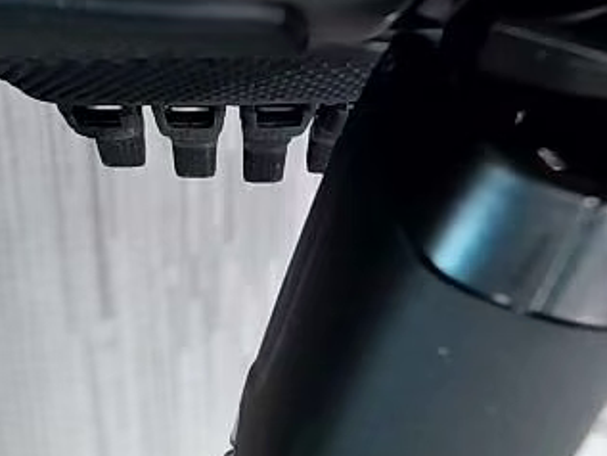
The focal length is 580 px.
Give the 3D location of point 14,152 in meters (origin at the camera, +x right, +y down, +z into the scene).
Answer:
(-0.368, -0.096, 0.702)

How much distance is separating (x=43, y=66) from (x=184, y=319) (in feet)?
3.36

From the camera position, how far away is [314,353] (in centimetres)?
6.2

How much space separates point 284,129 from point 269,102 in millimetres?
44

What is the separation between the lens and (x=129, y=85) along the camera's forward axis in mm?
105

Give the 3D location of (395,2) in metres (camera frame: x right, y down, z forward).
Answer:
(0.009, -0.022, 0.057)

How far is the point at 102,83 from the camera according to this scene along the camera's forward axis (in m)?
0.10

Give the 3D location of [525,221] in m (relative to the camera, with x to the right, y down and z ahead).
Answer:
(0.019, -0.001, 0.053)

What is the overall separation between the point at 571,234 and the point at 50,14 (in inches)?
2.12

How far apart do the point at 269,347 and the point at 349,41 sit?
0.119 feet

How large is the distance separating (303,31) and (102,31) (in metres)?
0.02

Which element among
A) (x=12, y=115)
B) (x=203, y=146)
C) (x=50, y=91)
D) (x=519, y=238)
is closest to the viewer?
(x=519, y=238)

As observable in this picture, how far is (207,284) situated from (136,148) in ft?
3.16

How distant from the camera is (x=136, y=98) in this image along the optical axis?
0.12 metres

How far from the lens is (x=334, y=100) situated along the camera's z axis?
11.1 centimetres

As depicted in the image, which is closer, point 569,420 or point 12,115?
point 569,420

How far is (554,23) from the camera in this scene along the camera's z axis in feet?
0.18

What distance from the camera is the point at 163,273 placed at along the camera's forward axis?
1.00m

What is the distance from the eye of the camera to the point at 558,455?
6.3 centimetres

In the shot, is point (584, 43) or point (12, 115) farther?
point (12, 115)

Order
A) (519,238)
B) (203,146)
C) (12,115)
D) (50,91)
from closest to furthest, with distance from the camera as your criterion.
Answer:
(519,238) → (50,91) → (203,146) → (12,115)

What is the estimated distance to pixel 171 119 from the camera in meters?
0.16

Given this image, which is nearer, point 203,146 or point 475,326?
point 475,326
